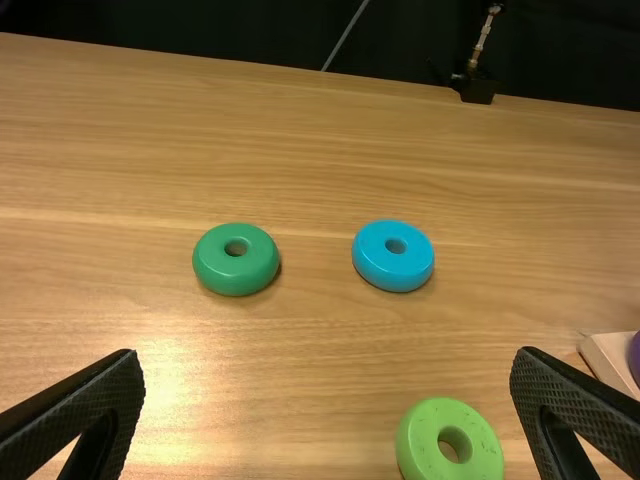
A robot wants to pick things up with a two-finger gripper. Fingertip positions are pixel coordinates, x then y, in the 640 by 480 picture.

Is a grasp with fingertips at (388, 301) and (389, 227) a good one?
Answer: Yes

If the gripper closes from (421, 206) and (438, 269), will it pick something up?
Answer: No

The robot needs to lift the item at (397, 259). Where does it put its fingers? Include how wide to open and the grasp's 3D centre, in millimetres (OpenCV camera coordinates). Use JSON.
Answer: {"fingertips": [[339, 242], [443, 280]], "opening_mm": 82, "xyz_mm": [50, 18, 296]}

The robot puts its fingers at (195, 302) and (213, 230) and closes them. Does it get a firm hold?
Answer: Yes

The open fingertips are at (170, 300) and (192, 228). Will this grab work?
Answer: No

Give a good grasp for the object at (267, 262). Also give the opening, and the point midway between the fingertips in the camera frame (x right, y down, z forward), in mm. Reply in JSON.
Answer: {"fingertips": [[177, 266], [292, 263]], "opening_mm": 78, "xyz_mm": [-60, 19, 272]}

